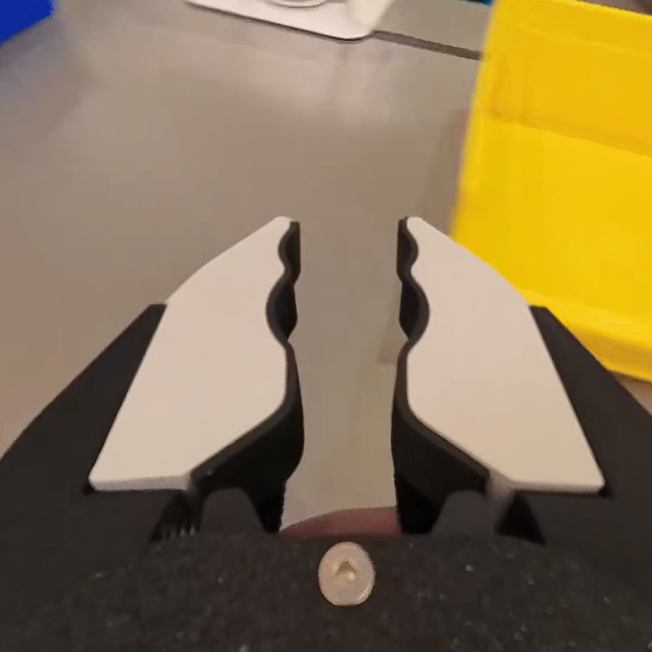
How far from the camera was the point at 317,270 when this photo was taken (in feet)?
0.95

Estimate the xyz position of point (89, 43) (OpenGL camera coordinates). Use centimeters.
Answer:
(-23.2, 28.0, -42.4)

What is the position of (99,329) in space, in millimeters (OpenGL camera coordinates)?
(-121, 2, -258)

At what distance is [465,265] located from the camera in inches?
4.05

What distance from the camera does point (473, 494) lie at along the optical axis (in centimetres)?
6.3

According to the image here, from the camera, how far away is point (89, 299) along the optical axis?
0.27 m

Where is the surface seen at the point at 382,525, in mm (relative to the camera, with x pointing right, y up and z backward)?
(26, -83, -213)

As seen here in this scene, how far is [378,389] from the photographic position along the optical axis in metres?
0.25

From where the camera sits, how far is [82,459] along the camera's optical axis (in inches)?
2.76

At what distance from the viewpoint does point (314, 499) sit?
8.57 inches

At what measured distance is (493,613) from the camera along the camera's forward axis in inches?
2.00

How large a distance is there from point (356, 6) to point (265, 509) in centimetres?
56.9

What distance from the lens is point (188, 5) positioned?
0.49 meters
